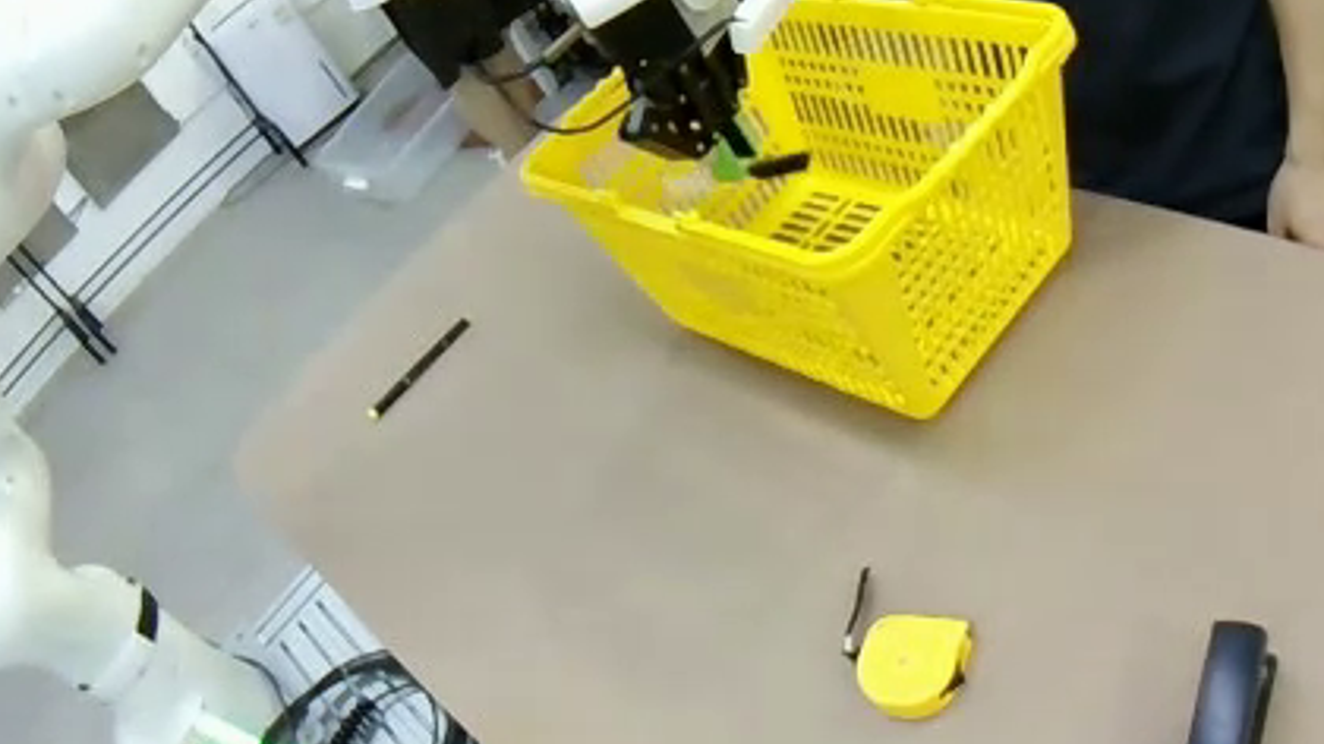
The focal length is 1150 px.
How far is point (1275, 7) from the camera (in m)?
0.872
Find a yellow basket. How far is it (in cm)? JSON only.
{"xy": [865, 272], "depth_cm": 62.6}
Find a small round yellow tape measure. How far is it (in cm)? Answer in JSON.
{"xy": [909, 666], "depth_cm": 63.0}
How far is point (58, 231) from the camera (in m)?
3.710
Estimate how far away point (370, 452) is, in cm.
100.4
